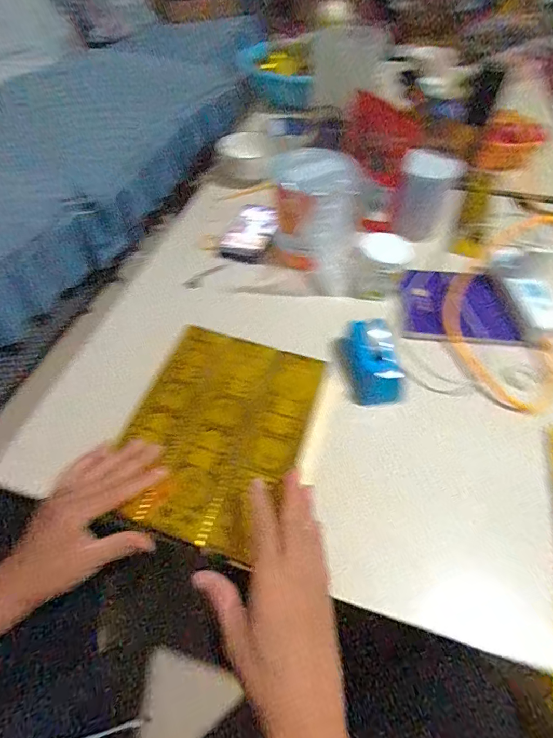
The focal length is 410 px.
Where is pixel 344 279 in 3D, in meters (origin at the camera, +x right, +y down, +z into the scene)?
(0.111, -0.150, 0.653)

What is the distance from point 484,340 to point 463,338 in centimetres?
2.9

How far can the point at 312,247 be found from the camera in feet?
2.163

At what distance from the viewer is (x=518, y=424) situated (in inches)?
20.64

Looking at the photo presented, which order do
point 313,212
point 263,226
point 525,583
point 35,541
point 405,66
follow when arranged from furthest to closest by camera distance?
point 405,66, point 263,226, point 313,212, point 525,583, point 35,541

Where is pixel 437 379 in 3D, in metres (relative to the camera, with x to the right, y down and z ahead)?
(0.217, 0.011, 0.555)

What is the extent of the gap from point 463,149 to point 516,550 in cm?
78.5

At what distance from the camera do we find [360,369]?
0.541 m

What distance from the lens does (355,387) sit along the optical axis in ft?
1.783

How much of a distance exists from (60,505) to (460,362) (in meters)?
0.514

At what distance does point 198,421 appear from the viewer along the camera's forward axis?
19.24 inches

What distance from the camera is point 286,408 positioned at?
50.0 cm

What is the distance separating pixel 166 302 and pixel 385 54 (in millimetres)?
1095

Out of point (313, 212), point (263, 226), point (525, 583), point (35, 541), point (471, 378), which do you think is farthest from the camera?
point (263, 226)

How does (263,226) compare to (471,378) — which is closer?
(471,378)

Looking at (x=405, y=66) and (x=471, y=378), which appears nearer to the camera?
(x=471, y=378)

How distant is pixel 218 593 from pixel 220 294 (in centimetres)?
43.9

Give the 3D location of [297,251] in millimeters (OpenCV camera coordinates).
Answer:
(35, -201, 667)

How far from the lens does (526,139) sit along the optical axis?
834mm

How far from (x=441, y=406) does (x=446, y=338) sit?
4.77 inches

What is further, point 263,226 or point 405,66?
point 405,66

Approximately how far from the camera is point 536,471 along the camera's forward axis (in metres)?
0.496

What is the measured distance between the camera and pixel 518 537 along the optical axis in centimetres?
46.7
